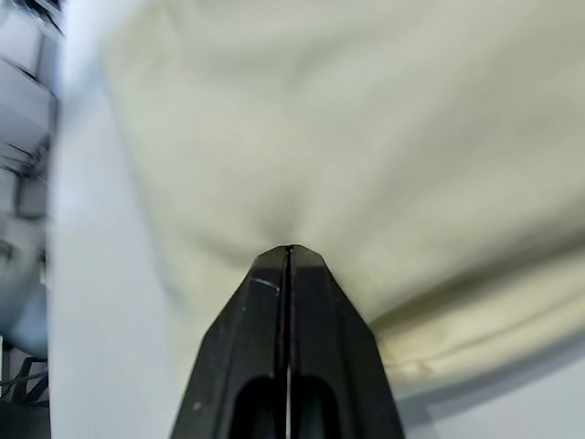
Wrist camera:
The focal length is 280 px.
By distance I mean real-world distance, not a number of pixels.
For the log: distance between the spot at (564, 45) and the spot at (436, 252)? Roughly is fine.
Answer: It's about 72 mm.
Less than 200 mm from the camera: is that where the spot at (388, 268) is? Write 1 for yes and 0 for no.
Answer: 1
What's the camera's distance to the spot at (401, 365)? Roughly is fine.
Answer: It's 76 mm away.
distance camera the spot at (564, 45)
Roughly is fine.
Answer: Its depth is about 77 mm.
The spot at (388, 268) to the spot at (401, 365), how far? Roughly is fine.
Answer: Around 26 mm.
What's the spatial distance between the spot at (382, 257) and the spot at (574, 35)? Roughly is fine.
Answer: About 84 mm, straight-line.
